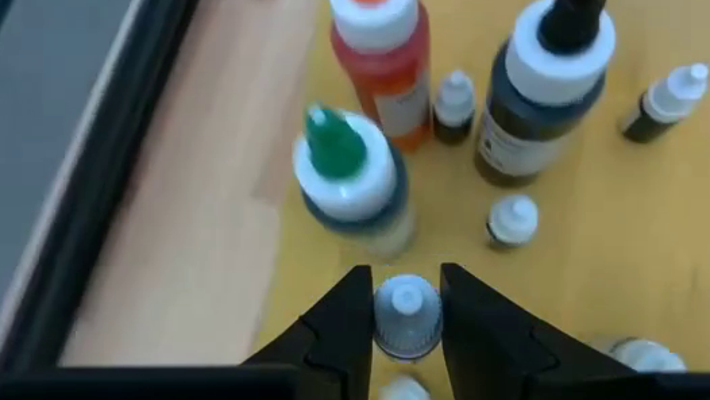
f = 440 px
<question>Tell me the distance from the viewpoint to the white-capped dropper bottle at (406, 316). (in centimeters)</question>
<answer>9.0 centimeters</answer>
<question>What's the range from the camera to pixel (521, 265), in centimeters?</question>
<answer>19.3 centimeters</answer>
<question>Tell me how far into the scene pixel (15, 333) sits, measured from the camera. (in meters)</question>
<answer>0.215 meters</answer>
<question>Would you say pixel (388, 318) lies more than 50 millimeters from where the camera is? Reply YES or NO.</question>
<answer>YES</answer>
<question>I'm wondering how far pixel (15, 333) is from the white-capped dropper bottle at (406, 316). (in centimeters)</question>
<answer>22.0 centimeters</answer>
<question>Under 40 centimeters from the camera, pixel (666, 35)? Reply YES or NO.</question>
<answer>YES</answer>
